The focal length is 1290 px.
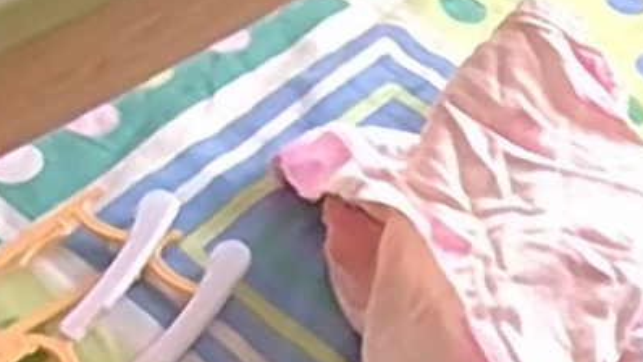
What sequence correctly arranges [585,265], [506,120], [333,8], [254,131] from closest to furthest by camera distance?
[585,265]
[506,120]
[254,131]
[333,8]

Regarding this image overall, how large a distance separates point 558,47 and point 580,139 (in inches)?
2.02

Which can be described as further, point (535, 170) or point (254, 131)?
point (254, 131)

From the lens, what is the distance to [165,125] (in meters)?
0.765

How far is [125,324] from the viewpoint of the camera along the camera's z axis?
638mm

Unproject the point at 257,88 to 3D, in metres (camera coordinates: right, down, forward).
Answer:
(-0.039, -0.057, 0.797)

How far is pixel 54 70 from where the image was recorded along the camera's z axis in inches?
61.99

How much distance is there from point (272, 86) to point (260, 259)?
0.527 ft

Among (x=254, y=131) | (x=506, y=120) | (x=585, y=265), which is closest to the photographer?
(x=585, y=265)

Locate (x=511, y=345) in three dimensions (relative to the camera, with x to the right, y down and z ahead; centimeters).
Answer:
(8.5, 7.4, 58.1)

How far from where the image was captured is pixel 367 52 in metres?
0.821

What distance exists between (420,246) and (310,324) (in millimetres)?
81

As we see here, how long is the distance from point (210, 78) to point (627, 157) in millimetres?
258

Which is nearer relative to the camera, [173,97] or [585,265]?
[585,265]

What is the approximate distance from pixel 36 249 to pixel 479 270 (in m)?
0.230

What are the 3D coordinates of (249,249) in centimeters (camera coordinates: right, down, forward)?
(-3.7, 3.6, 67.3)

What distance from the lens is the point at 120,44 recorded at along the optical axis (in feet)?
5.316

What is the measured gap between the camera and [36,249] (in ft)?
2.200

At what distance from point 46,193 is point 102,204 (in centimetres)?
3.5

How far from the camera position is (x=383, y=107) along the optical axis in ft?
2.607

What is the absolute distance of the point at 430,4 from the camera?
34.29 inches

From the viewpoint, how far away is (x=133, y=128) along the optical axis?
0.759 m
